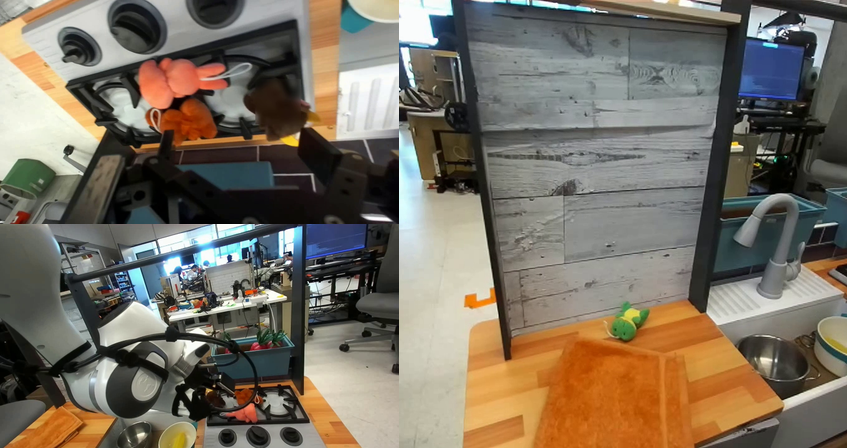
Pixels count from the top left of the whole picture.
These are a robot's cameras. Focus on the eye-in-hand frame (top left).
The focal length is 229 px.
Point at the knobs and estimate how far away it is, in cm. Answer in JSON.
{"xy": [134, 29], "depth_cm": 20.4}
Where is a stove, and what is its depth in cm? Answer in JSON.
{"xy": [176, 31], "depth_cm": 21.5}
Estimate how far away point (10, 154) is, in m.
1.99
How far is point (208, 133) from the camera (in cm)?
25.5
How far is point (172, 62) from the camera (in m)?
0.22
